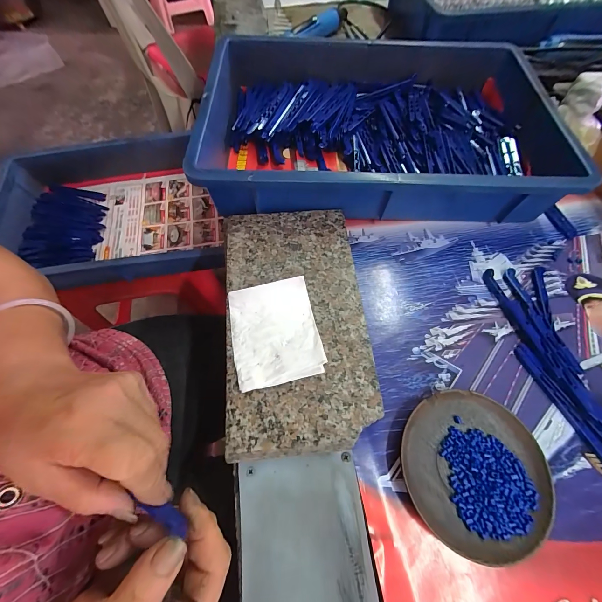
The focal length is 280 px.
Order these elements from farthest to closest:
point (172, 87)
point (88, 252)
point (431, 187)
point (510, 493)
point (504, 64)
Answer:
point (172, 87), point (88, 252), point (504, 64), point (431, 187), point (510, 493)

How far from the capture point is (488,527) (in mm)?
210

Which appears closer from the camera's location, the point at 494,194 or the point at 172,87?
the point at 494,194

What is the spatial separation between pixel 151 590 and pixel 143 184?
0.653m

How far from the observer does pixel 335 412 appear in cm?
23.3

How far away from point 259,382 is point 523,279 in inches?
12.44

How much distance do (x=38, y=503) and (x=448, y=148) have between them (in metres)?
0.532

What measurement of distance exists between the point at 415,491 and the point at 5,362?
1.012 ft

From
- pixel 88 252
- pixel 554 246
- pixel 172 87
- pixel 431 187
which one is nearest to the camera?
pixel 431 187

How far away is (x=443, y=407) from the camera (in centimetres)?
24.8

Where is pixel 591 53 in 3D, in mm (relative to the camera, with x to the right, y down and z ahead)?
(492, -419, 456)

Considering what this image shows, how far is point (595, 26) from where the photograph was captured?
0.477 metres

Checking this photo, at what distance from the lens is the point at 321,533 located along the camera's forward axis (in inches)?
8.28

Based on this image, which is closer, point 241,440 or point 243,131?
point 241,440

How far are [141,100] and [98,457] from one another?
2051 millimetres

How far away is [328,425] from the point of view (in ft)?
0.750

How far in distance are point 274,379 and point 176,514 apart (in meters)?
0.105

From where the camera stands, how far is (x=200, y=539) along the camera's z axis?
0.168 metres

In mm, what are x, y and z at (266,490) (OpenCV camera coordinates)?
(-27, 149, 223)

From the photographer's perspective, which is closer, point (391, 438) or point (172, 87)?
point (391, 438)

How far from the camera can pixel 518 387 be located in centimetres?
26.7

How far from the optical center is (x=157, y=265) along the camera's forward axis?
1.509ft

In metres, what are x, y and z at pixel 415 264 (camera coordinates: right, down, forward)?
(0.135, -0.043, 0.325)
